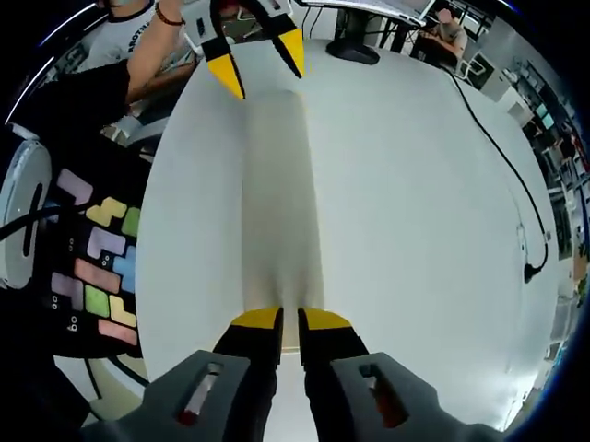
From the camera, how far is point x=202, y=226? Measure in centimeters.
Estimated at 16.7 centimeters.

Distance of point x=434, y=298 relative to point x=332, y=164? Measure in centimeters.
Around 17.5 centimeters.

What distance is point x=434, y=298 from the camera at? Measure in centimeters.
It's about 14.6 centimeters away.

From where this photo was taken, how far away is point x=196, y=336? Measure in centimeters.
About 13.8 centimeters from the camera.

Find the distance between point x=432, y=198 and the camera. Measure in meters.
About 0.176 meters.

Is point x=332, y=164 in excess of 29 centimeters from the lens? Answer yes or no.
No.

